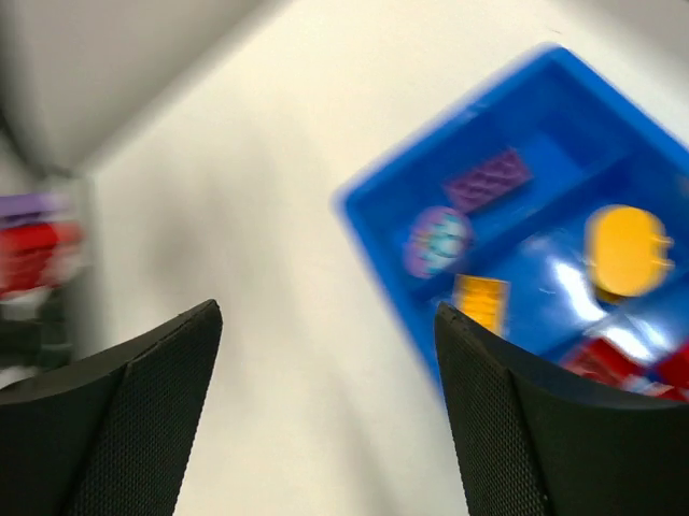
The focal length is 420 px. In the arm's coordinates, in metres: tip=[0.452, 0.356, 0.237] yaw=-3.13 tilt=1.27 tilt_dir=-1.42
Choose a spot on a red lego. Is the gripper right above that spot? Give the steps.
Red lego: pixel (27, 246)
Going straight down, the gripper lands at: (425, 360)
Gap right in the image ≈ -0.167 m
Gap up in the image ≈ 0.046 m
Image right, in the arm's axes = (cos(yaw), sin(yaw)) = (cos(-3.13), sin(-3.13)) = (-1.000, -0.012)
Image up, in the arm's axes = (-sin(yaw), cos(yaw)) = (0.012, -1.000)
Move = gap right × image right + gap up × image up = -0.167 × (-1.000, -0.012) + 0.046 × (0.012, -1.000) = (0.168, -0.044) m
New position = tip + move = (0.452, 0.356) + (0.168, -0.044) = (0.620, 0.312) m
Distance to move = √(0.168² + (-0.044)²) = 0.174 m
Lined up (within 0.02 m)? 0.174 ≥ 0.02, so no
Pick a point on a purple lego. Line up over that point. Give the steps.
Purple lego: pixel (503, 172)
Going straight down, the gripper lands at: (425, 360)
Gap right in the image ≈ 0.062 m
Gap up in the image ≈ 0.157 m
Image right, in the arm's axes = (cos(yaw), sin(yaw)) = (cos(-3.13), sin(-3.13)) = (-1.000, -0.012)
Image up, in the arm's axes = (-sin(yaw), cos(yaw)) = (0.012, -1.000)
Move = gap right × image right + gap up × image up = 0.062 × (-1.000, -0.012) + 0.157 × (0.012, -1.000) = (-0.060, -0.158) m
New position = tip + move = (0.452, 0.356) + (-0.060, -0.158) = (0.392, 0.198) m
Distance to move = √((-0.060)² + (-0.158)²) = 0.169 m
Lined up to begin with (within 0.02 m)? 0.169 ≥ 0.02, so no
